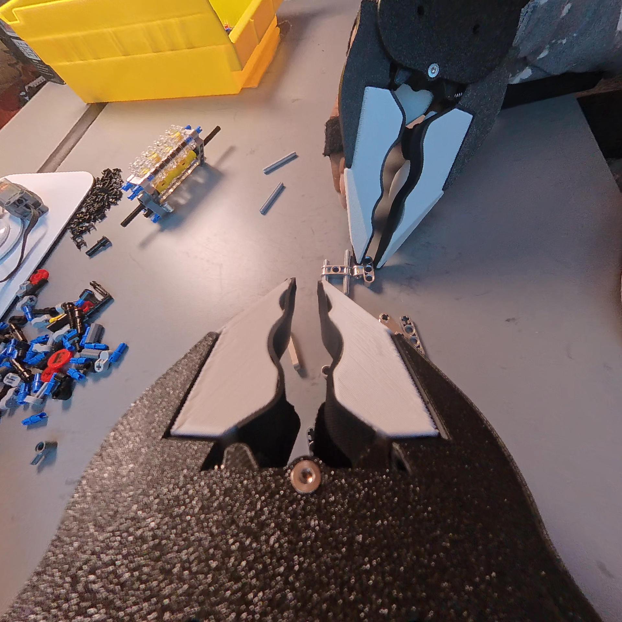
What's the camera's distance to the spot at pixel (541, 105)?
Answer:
25.0 cm, roughly.
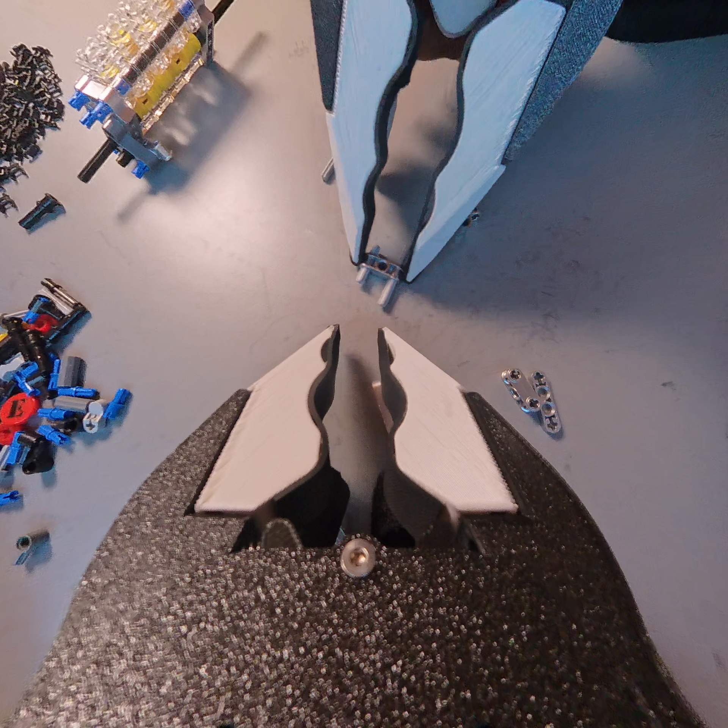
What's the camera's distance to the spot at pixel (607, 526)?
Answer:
14.5 cm, roughly.
